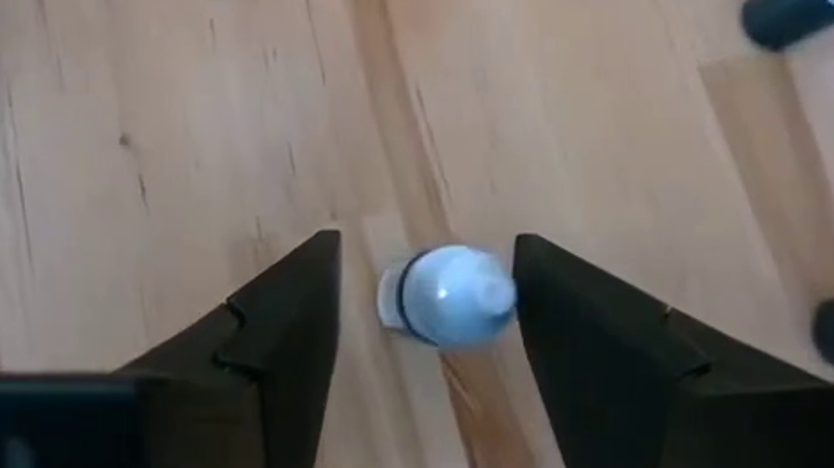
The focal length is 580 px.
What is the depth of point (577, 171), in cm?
14.6
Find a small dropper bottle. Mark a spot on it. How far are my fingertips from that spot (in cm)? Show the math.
Where the fingertips would meet: pixel (438, 263), depth ~ 11.0 cm
Small dropper bottle: pixel (444, 293), depth ~ 9.2 cm
Forward = object depth - fingertip depth = 9.2 - 11.0 = -1.8 cm
Right of the fingertips ~ -0.1 cm
Down from the fingertips ~ 0.2 cm
Total distance = sqrt(forward**2 + right**2 + down**2) = sqrt((-1.8)**2 + (-0.1)**2 + 0.2**2) = 1.8 cm
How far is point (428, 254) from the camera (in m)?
0.104
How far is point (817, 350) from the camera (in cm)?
14.5
